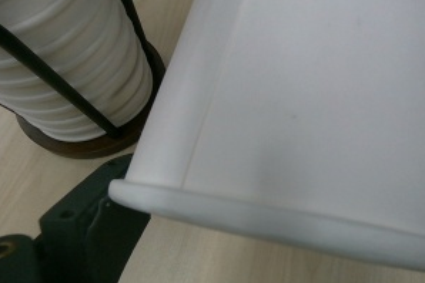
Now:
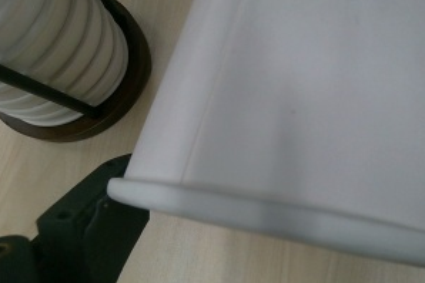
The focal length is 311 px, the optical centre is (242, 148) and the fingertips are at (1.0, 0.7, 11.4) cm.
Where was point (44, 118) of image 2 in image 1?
[69, 132]
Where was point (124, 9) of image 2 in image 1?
[155, 51]
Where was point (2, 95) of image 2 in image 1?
[39, 105]
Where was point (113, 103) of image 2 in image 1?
[132, 126]
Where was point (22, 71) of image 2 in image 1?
[68, 82]
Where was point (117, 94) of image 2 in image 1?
[137, 119]
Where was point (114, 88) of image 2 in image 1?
[136, 113]
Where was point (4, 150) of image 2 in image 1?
[21, 161]
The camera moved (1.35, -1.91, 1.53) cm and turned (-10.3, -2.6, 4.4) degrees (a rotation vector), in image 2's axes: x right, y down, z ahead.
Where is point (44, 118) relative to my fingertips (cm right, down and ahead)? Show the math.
Same point in image 1: (69, 132)
Lens distortion: small
Without the rotation = (69, 132) rotated by (10.3, 2.6, -4.4) degrees = (81, 89)
Shift in x = 81 - 44 = 37 px
Pixels from centre = 81 - 242 = -161 px
Depth = (focal length × move right - pixels from centre × move ahead) / shift = (311 × 1.35 - (-161) × 1.53) / 37 = (419.85 - (-246.33)) / 37 = 666.18 / 37 = 18.0 cm
Right of the camera = (x - centre x) × depth / focal length = (44 - 242) × 18.0 / 311 = -11.5 cm
Down from the camera = (y - centre y) × depth / focal length = (118 - 148) × 18.0 / 311 = -1.7 cm
From the fingertips = (right, down, depth) - fingertips = (-11.5, -1.7, 18.0) - (1.0, 0.7, 11.4) = (-12.5, -2.4, 6.6) cm
Would closing now pinch that exact spot? no
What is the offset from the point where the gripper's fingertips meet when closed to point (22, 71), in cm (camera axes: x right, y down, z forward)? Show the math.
Same point in image 1: (68, 82)
Lens distortion: small
Without the rotation = (68, 82) rotated by (10.3, 2.6, -4.4) degrees = (71, 37)
Shift in x = 71 - 22 = 49 px
Pixels from centre = 71 - 242 = -171 px
Depth = (focal length × move right - pixels from centre × move ahead) / shift = (311 × 1.35 - (-171) × 1.53) / 49 = (419.85 - (-261.63)) / 49 = 681.48 / 49 = 13.9 cm
Right of the camera ≈ -10.0 cm
Down from the camera ≈ -3.5 cm
From the fingertips = (right, down, depth) - fingertips = (-10.0, -3.5, 13.9) - (1.0, 0.7, 11.4) = (-11.0, -4.2, 2.5) cm
Would closing now pinch that exact spot? no
